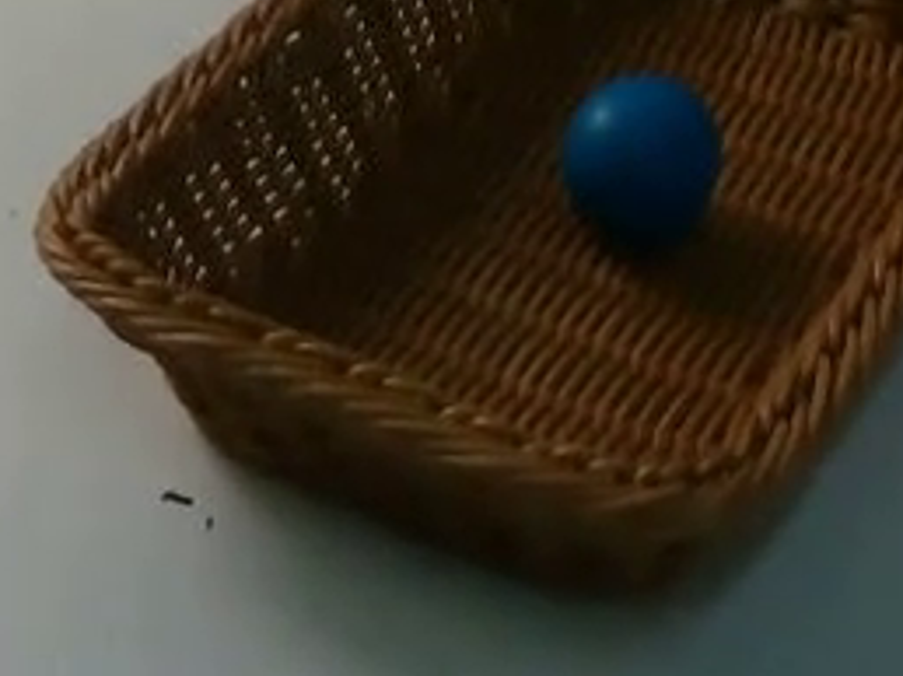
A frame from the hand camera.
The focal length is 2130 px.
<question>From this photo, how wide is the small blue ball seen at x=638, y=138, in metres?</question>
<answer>0.041</answer>
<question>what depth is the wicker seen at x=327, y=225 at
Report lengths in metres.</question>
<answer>0.587</answer>
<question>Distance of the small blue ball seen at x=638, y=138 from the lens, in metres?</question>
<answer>0.560</answer>
